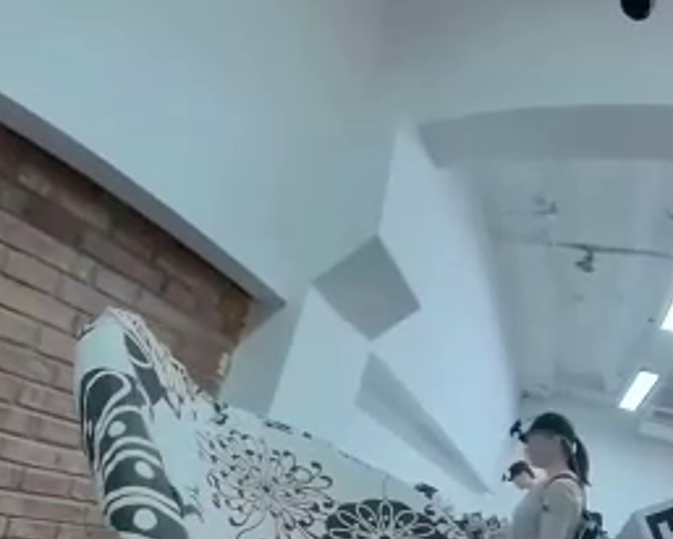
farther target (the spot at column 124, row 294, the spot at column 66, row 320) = the spot at column 124, row 294
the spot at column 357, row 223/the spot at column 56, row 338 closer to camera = the spot at column 56, row 338
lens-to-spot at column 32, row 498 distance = 440 mm
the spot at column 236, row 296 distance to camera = 865 mm
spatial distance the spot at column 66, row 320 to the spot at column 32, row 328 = 59 mm
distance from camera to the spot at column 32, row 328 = 486 mm
